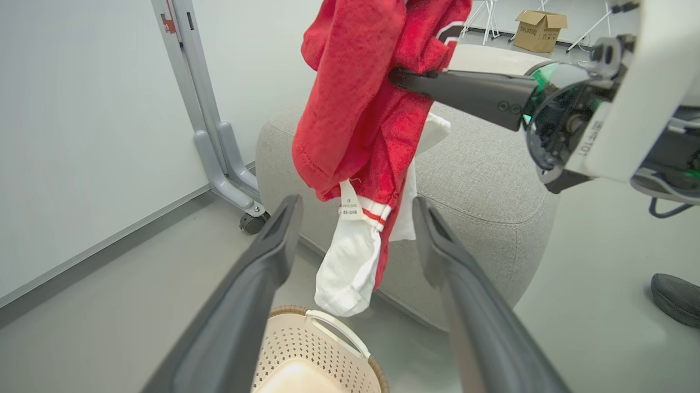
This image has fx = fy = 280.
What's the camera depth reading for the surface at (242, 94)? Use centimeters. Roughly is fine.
77
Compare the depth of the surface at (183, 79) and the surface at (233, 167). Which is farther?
surface at (233, 167)
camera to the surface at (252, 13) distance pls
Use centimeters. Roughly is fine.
69
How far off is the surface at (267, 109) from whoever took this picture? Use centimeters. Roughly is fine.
86
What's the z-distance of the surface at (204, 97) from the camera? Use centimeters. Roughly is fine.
68
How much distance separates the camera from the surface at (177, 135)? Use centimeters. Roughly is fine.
67
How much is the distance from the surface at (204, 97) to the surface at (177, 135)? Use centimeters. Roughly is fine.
12
